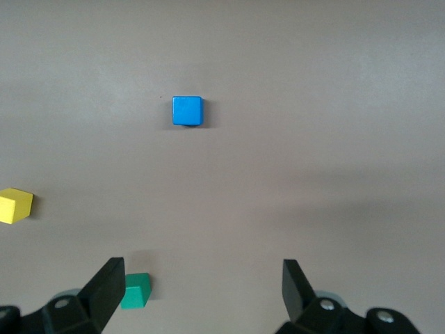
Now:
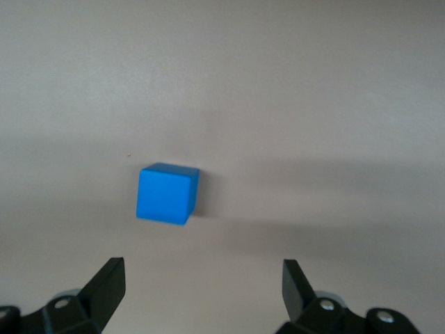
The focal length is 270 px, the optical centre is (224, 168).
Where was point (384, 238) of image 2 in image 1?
[315, 125]
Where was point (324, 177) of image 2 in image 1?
[274, 94]
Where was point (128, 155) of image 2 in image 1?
[161, 97]
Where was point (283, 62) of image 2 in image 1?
[241, 31]
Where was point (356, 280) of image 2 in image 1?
[303, 153]
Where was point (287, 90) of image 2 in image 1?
[246, 46]
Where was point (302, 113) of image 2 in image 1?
[257, 58]
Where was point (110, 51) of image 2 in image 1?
[143, 38]
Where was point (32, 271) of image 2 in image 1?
[109, 180]
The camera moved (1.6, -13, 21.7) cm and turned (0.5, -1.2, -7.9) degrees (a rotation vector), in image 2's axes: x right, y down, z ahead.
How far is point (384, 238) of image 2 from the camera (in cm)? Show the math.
In image 1: (315, 125)
Lens distortion: small
Without the rotation = (315, 125) rotated by (-0.5, 1.2, 7.9) degrees = (326, 140)
Disparity in y = 140 - 238 = -98 px
Pixels from centre = 140 - 168 = -28 px
Depth = (focal length * move down - pixels from centre * move ahead) / disparity = (270 * (-13) - (-28) * 21.7) / (-98) = (-3510 - (-607.6)) / (-98) = -2902.4 / (-98) = 29.6 cm
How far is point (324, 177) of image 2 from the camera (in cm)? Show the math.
In image 1: (274, 94)
Lens distortion: small
Without the rotation = (274, 94) rotated by (-0.5, 1.2, 7.9) degrees = (289, 104)
Disparity in y = 104 - 177 = -73 px
Pixels from centre = 104 - 168 = -64 px
Depth = (focal length * move down - pixels from centre * move ahead) / disparity = (270 * (-13) - (-64) * 21.7) / (-73) = (-3510 - (-1388.8)) / (-73) = -2121.2 / (-73) = 29.1 cm
